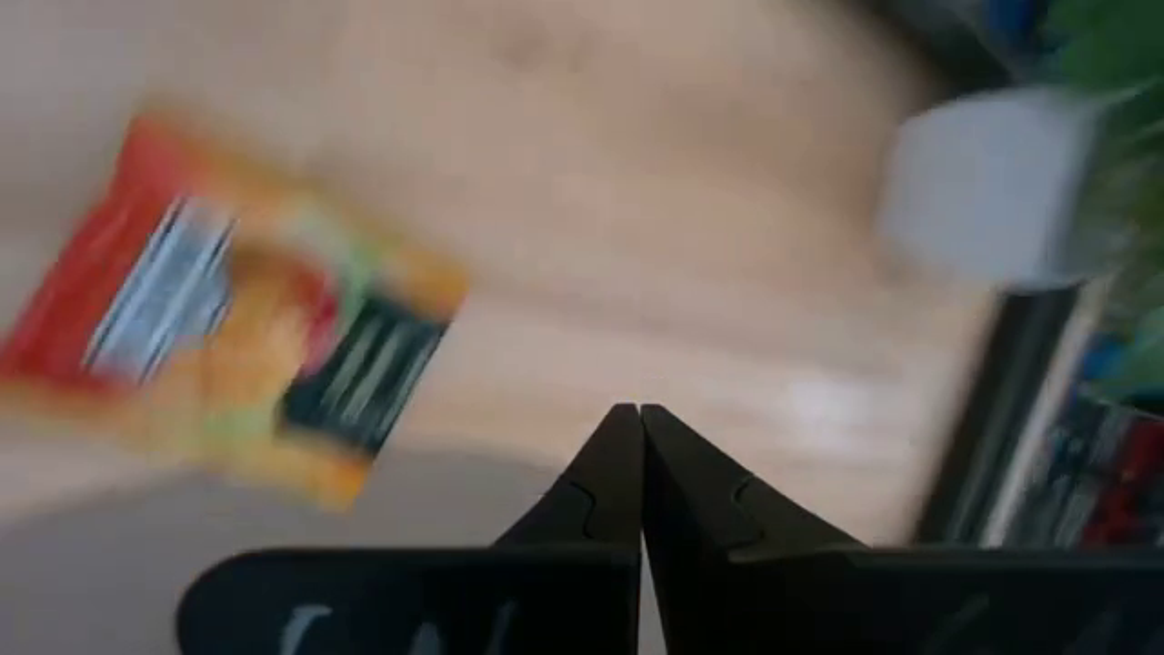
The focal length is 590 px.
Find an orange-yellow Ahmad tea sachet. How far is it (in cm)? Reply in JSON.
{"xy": [231, 324], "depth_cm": 12.4}
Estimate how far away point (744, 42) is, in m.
0.188
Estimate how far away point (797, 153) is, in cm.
21.7
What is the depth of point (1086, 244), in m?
0.188
